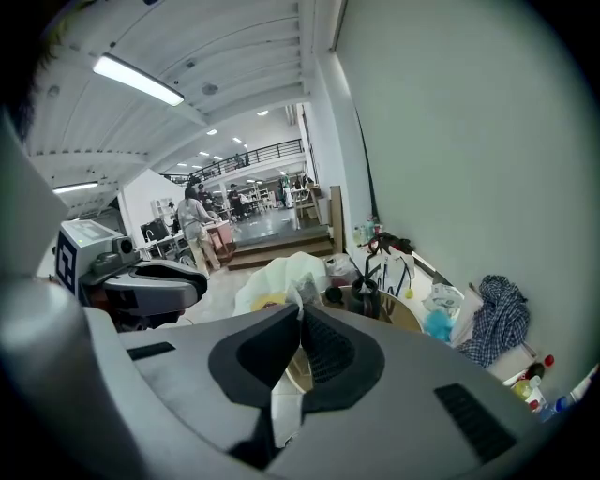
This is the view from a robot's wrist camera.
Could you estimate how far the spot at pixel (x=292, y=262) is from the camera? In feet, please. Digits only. 4.2
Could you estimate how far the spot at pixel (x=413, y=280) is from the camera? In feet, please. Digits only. 2.4
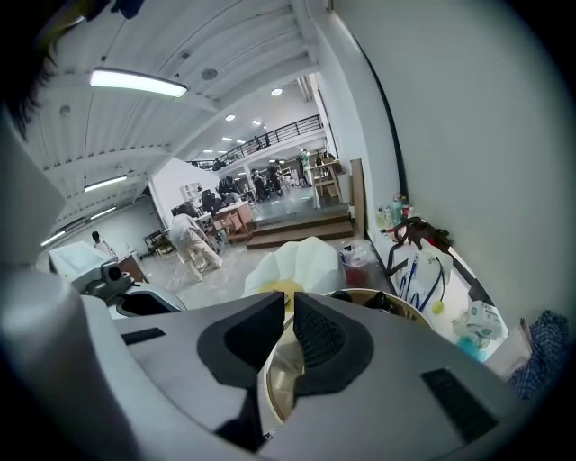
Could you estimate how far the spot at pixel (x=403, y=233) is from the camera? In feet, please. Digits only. 2.6
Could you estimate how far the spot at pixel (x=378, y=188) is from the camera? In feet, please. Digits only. 3.3
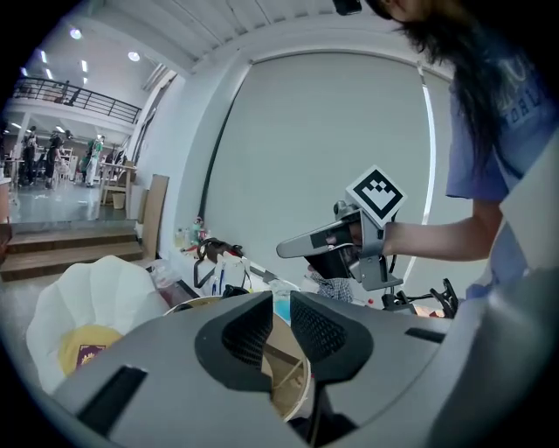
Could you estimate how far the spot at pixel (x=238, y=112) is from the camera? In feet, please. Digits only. 3.3
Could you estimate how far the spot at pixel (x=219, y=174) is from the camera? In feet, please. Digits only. 3.6
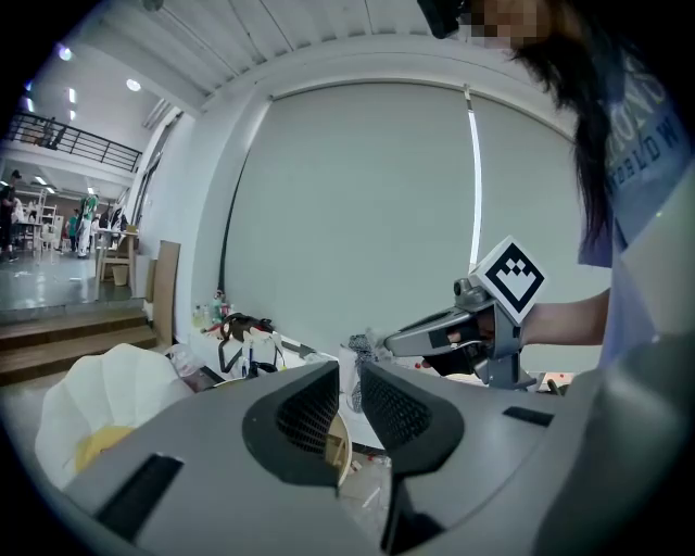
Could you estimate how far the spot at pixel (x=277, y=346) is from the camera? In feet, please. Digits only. 2.8
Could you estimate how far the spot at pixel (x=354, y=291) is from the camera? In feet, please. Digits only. 2.9
